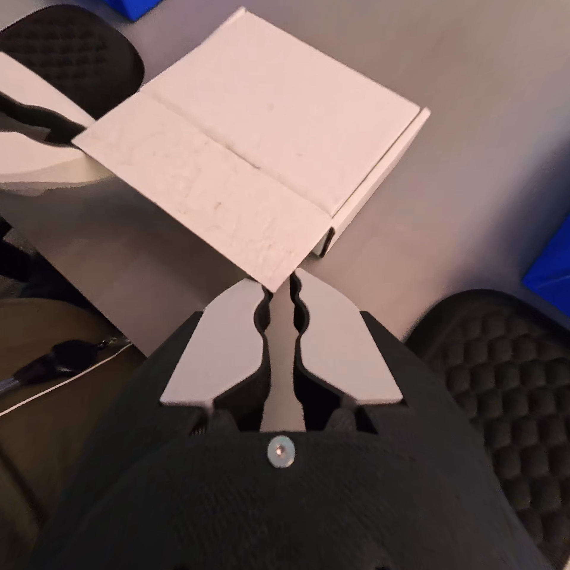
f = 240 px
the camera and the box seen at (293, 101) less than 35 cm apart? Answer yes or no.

Yes

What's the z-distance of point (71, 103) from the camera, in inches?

5.4 in

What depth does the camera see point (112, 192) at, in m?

0.202 m

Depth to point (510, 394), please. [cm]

14.8 cm

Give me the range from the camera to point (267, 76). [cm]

15.2 cm

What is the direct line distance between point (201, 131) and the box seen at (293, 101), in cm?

5.9 cm

